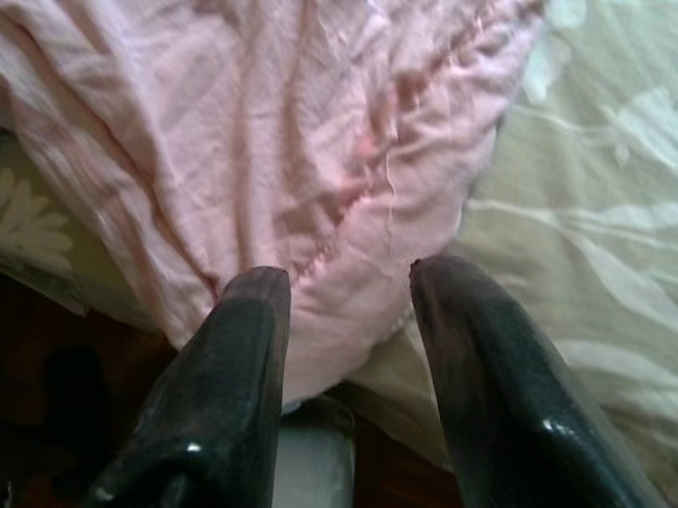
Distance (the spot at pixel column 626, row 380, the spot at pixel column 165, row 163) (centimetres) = 24
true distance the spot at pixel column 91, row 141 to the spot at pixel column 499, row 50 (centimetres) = 18
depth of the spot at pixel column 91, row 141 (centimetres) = 19
